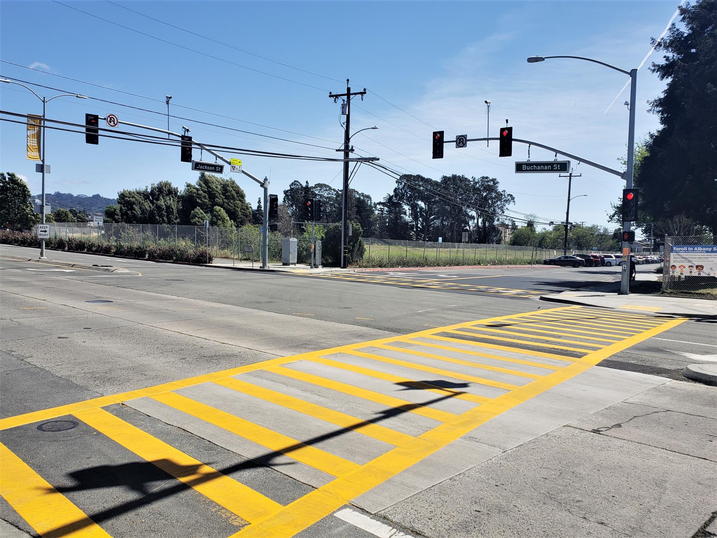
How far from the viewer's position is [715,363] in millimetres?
9484

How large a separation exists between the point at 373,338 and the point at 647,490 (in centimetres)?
724

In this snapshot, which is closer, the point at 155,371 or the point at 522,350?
the point at 155,371

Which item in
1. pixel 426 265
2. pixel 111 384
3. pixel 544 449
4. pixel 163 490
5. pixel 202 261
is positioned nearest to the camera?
pixel 163 490

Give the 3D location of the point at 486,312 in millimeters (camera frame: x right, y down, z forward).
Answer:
(3977, 1360, 16391)

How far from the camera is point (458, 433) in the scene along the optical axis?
222 inches

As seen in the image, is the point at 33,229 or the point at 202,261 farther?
the point at 33,229

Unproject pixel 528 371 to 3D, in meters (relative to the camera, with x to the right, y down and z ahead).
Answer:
(2.76, 1.67, 8.58)

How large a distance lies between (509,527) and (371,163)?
37.1 meters

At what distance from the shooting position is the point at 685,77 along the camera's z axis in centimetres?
3192

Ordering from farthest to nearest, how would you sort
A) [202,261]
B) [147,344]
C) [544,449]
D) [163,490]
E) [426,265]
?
[426,265]
[202,261]
[147,344]
[544,449]
[163,490]

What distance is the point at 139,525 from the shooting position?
3670 millimetres

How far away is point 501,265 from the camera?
219ft

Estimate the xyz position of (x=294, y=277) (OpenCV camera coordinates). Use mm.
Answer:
(-3560, 485, 29219)

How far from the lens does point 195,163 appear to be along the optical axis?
32188 millimetres

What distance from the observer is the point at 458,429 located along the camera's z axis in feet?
18.9

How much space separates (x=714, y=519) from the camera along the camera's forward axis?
3.96 meters

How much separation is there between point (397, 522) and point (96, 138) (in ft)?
76.8

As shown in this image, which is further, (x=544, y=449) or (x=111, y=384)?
(x=111, y=384)

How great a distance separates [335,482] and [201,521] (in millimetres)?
1134

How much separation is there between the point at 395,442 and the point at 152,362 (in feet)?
15.8

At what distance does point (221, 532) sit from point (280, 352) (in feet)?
19.3

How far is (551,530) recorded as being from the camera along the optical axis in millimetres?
3738
